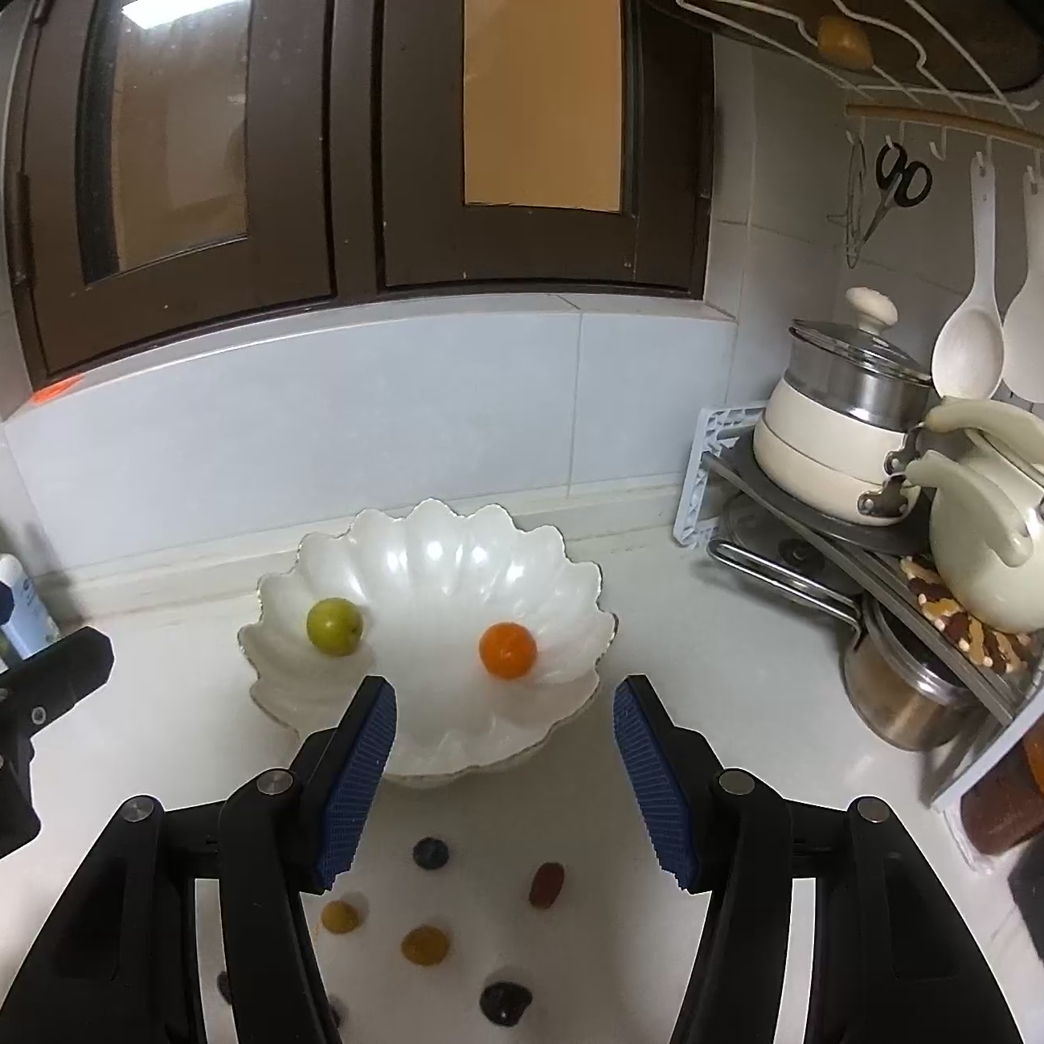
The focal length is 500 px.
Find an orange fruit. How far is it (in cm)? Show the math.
Position in the image: (508, 651)
Endpoints: (479, 651), (536, 651)
Size in pixels = 536 - 479 = 57 px
Physical size: about 4.4 cm
Distance from the camera = focal length * physical size / size in pixels = 500 * 4.4 / 57 = 38.6 cm
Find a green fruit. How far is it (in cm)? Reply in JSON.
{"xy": [334, 622], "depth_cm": 37.7}
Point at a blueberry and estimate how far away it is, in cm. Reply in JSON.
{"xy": [427, 854], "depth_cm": 26.4}
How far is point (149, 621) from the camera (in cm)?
42.8
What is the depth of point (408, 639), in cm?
41.9
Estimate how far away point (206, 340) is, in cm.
36.2
